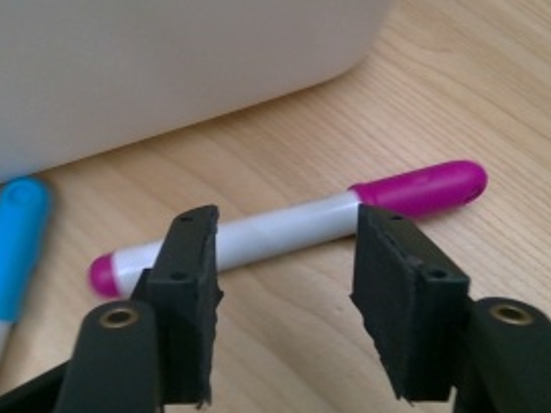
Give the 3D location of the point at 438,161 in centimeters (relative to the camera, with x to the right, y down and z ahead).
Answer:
(6.1, -1.7, 17.0)

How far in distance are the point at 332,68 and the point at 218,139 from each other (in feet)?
0.161

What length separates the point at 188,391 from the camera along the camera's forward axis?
0.244ft

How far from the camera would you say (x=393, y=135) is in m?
0.174

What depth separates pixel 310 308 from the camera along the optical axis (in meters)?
0.147

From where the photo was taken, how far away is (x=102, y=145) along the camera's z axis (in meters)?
0.146

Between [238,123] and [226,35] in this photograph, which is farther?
[238,123]

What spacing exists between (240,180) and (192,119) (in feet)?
0.092

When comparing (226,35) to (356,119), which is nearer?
(226,35)

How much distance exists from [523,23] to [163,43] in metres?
0.165

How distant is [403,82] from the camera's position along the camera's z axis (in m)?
0.183

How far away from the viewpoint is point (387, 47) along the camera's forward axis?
7.46 inches

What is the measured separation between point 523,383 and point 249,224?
0.101 metres

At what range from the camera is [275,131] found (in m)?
0.171

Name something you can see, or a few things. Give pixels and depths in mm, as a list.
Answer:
- magenta marker [297,226]: 148 mm

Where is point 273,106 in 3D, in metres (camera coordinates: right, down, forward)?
(-0.001, -0.039, 0.175)

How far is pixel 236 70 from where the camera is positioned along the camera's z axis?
13.8 cm

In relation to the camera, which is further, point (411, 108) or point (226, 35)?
point (411, 108)
